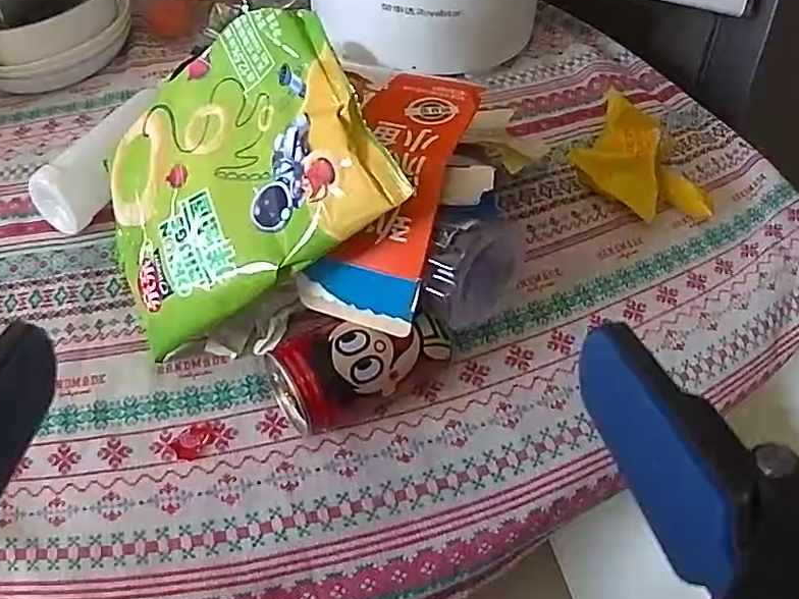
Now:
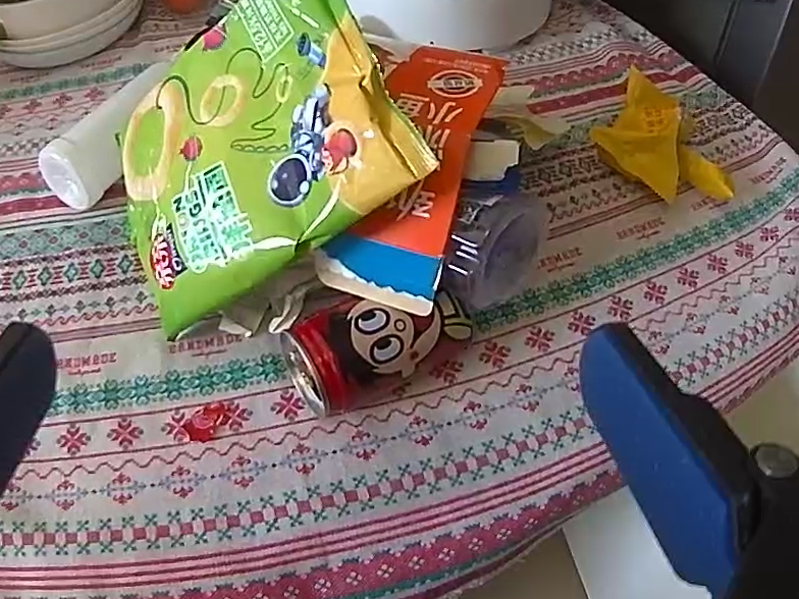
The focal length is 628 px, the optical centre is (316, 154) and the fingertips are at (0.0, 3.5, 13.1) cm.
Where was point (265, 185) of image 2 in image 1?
[248, 211]
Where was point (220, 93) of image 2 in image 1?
[204, 121]
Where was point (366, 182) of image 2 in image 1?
[345, 209]
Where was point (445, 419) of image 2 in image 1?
[427, 437]
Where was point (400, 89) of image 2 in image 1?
[378, 117]
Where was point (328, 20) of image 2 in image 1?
[308, 51]
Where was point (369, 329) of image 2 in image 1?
[350, 350]
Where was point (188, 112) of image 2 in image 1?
[173, 140]
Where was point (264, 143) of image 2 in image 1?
[246, 170]
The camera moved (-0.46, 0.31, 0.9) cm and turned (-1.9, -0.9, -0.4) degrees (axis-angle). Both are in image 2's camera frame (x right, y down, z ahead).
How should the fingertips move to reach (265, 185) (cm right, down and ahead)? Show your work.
In image 1: (248, 211)
Lens distortion: small
With the camera's turn undone = (248, 211) rotated by (1.9, 0.9, 0.4) degrees = (258, 190)
Shift in x = 258 - 265 = -7 px, too small to triangulate
Estimated depth ≈ 28.3 cm
Right of the camera = (x - centre x) * depth / focal length = (265 - 316) * 28.3 / 628 = -2.3 cm
Down from the camera = (y - centre y) * depth / focal length = (185 - 154) * 28.3 / 628 = 1.4 cm
From the fingertips = (right, down, depth) - fingertips = (-2.3, 1.4, 28.3) - (0.0, 3.5, 13.1) = (-2.3, -2.1, 15.2) cm
Between the fingers? no
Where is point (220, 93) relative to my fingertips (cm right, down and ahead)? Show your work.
In image 1: (204, 121)
Lens distortion: small
With the camera's turn undone = (204, 121) rotated by (1.9, 0.9, 0.4) degrees = (214, 99)
Shift in x = 214 - 220 = -6 px, too small to triangulate
Estimated depth ≈ 31.4 cm
Right of the camera = (x - centre x) * depth / focal length = (220 - 316) * 31.4 / 628 = -4.8 cm
Down from the camera = (y - centre y) * depth / focal length = (93 - 154) * 31.4 / 628 = -3.0 cm
From the fingertips = (right, down, depth) - fingertips = (-4.8, -3.0, 31.4) - (0.0, 3.5, 13.1) = (-4.8, -6.5, 18.3) cm
Between the fingers? no
